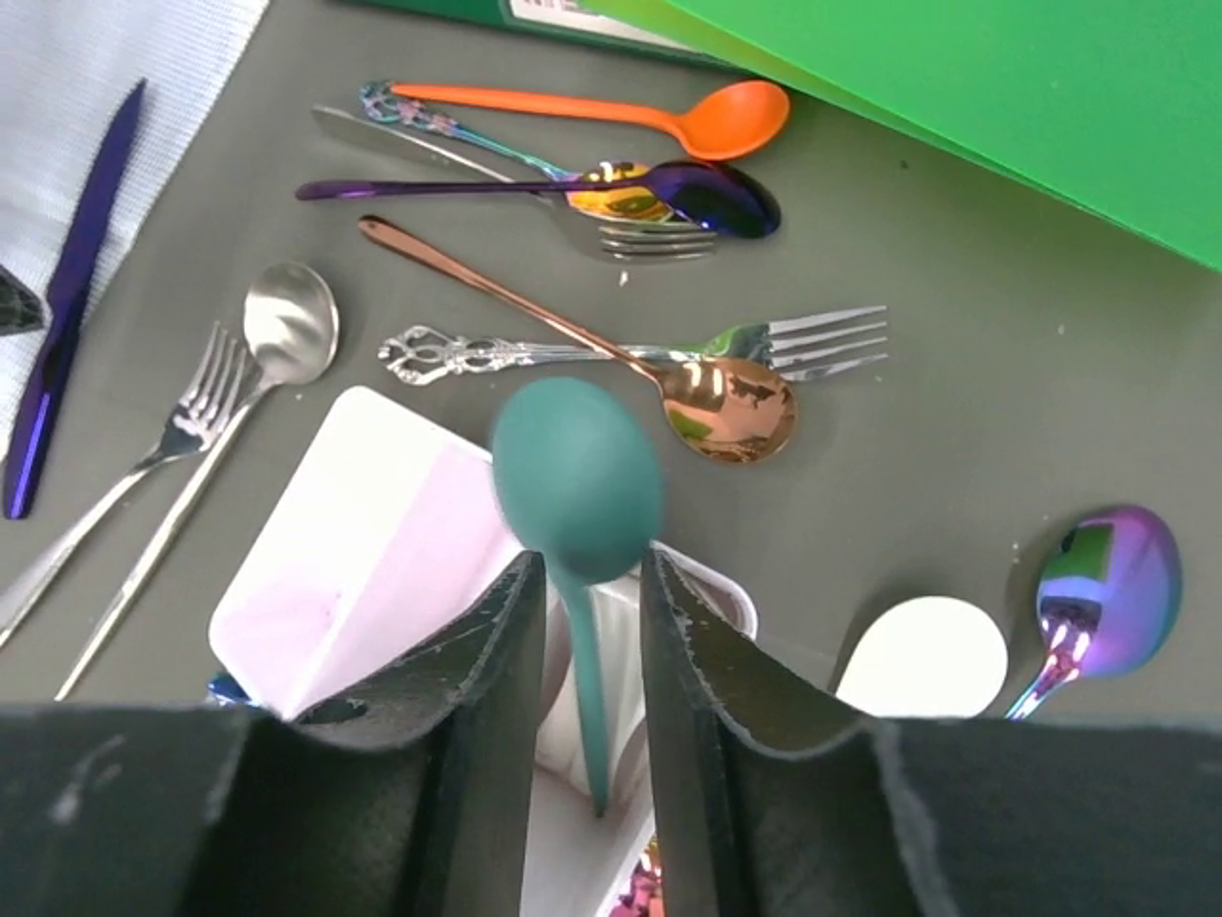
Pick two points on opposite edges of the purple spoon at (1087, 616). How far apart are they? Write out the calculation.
Real size ≈ 4.5 cm
Endpoints: (1037, 604), (1167, 635)
Size in the image = √((1167 - 1037)² + (635 - 604)²) = 134 px
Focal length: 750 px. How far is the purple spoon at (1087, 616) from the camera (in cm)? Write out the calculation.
Distance from the camera = focal length × real size / size in the image = 750 × 4.5 / 134 = 25.2 cm
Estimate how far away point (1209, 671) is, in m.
0.253
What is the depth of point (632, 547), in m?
0.153
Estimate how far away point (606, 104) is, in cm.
31.7
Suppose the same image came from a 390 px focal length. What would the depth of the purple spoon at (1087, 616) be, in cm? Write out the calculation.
Distance from the camera = focal length × real size / size in the image = 390 × 4.5 / 134 = 13.1 cm
